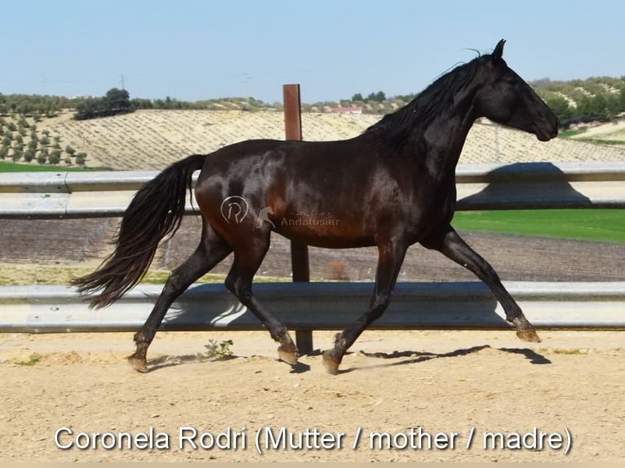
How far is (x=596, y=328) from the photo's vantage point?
40.1 ft

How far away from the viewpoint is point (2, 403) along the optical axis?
32.4ft

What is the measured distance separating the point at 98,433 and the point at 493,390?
7.96 ft

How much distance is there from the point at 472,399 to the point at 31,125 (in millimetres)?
50084

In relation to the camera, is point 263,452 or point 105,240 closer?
point 263,452

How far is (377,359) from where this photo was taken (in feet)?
40.7

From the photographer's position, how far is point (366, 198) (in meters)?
11.7

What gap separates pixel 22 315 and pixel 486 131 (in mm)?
43506

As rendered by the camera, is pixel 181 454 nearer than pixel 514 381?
Yes

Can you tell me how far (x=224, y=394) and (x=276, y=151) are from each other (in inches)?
102

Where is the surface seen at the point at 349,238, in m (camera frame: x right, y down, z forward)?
(0.25, 0.03, 11.92)

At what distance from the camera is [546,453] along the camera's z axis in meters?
7.69

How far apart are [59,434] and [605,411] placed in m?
2.75

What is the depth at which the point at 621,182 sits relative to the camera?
1261 cm

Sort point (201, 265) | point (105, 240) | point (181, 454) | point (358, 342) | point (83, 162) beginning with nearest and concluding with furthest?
point (181, 454) < point (201, 265) < point (358, 342) < point (105, 240) < point (83, 162)

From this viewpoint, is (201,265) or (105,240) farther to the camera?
(105,240)

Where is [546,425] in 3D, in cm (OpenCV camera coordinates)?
(112, 92, 848)

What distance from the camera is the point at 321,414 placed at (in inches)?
356

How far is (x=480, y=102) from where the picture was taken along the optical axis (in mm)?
12094

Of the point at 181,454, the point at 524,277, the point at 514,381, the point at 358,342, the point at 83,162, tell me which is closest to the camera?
the point at 181,454

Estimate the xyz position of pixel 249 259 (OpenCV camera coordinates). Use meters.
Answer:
(-0.43, 0.18, 12.09)

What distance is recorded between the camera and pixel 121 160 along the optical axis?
4919cm

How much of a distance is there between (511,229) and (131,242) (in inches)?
975
